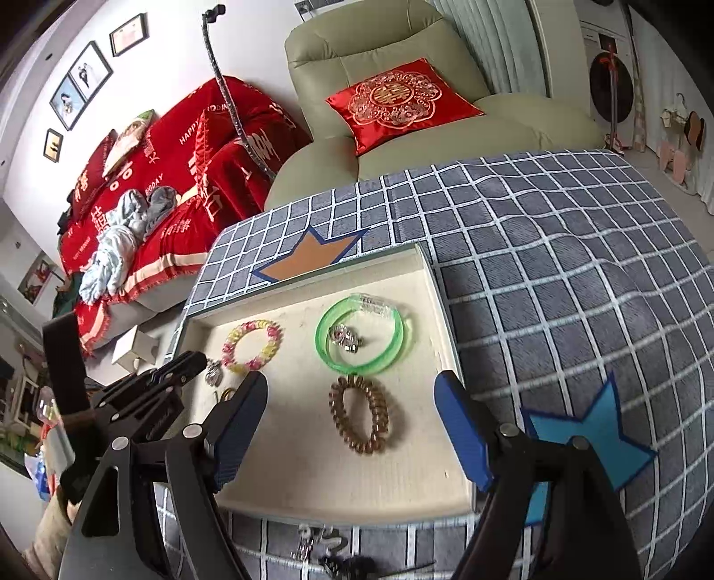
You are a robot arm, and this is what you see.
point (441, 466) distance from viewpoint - 15.2 cm
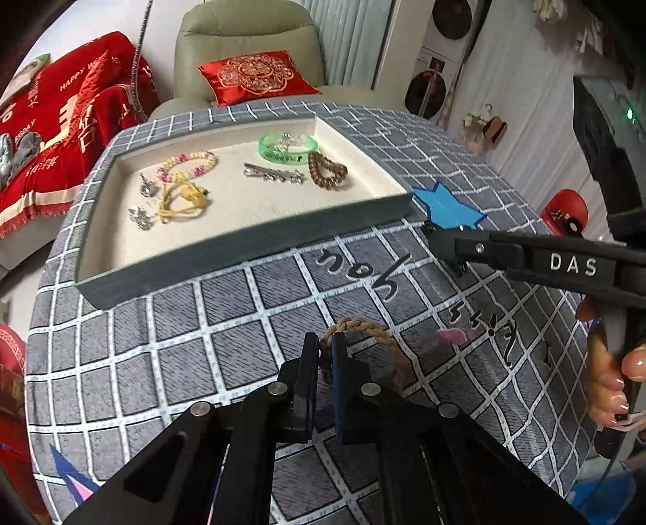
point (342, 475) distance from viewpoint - 10.4 cm
